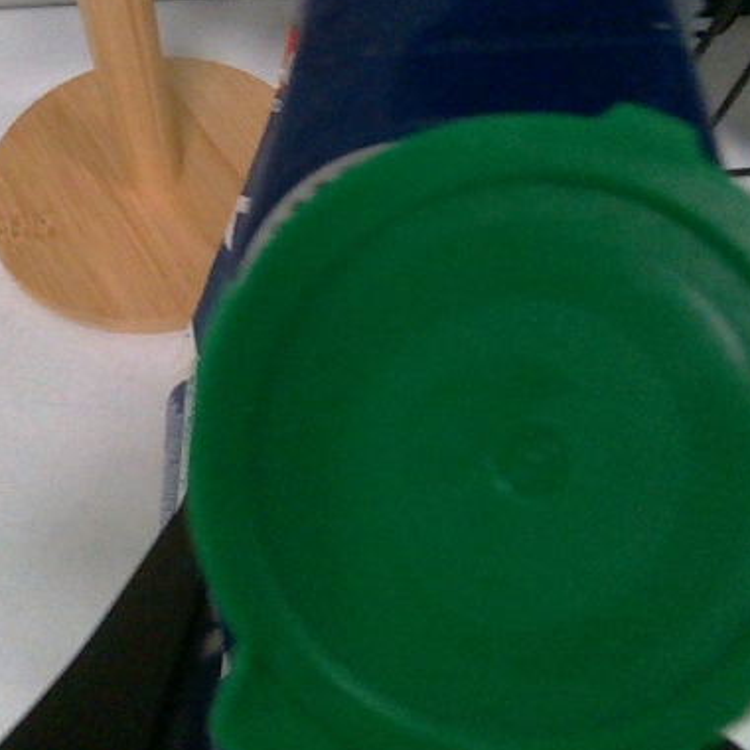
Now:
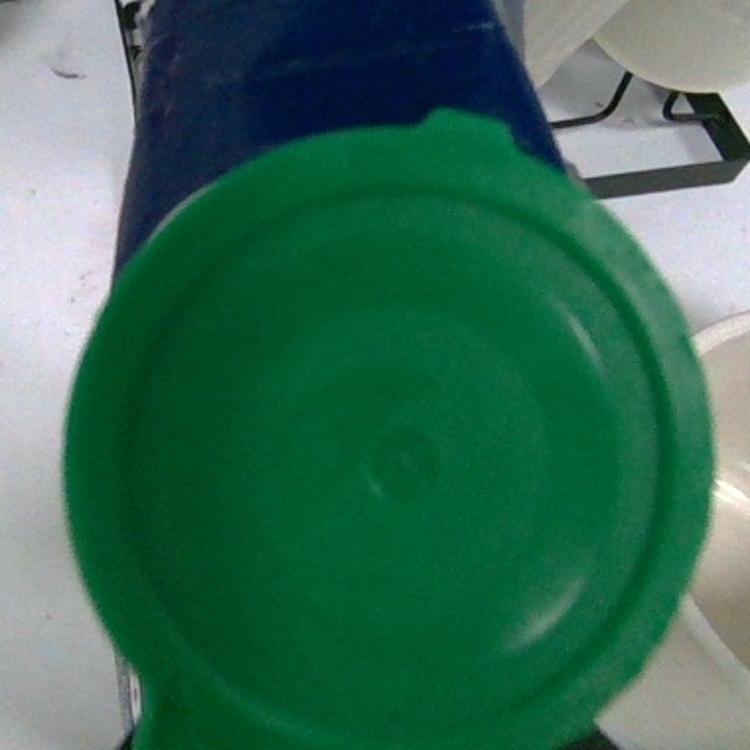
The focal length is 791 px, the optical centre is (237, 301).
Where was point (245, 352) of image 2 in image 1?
moved
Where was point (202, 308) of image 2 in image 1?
moved
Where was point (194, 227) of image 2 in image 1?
moved
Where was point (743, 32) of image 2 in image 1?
out of view
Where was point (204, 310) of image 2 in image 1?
moved
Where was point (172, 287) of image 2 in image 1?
moved
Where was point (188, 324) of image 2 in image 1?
moved
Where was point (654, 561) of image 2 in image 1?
on the gripper
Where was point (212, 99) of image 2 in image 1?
on the gripper
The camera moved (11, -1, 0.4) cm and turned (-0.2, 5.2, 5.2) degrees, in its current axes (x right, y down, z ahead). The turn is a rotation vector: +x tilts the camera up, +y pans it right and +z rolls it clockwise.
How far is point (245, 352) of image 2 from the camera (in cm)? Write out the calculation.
In image 1: it moved, so can't triangulate
Estimated depth ≈ 5.5 cm
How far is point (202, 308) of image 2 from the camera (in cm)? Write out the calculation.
In image 1: it moved, so can't triangulate
Estimated depth ≈ 5.4 cm
